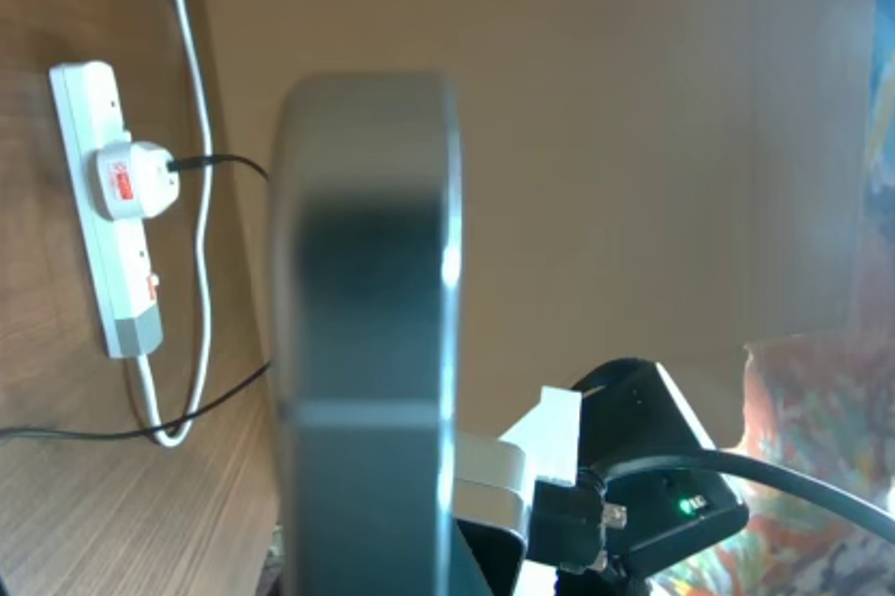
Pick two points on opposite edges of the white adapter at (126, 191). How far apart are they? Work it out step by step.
True size ~ 20.0 cm
Edge pixels: (101, 63), (157, 345)
Apparent size = sqrt((157 - 101)**2 + (345 - 63)**2) = 288 px
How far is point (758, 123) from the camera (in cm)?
82.8
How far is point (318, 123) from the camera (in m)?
0.05
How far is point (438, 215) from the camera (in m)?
0.05
